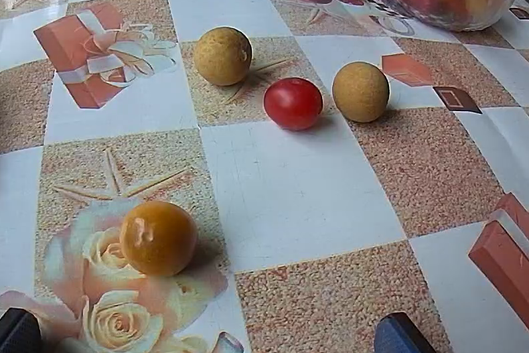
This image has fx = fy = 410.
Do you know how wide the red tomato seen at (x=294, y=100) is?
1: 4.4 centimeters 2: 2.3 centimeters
2: 2.3 centimeters
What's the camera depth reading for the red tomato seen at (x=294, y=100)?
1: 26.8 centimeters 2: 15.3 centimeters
2: 15.3 centimeters
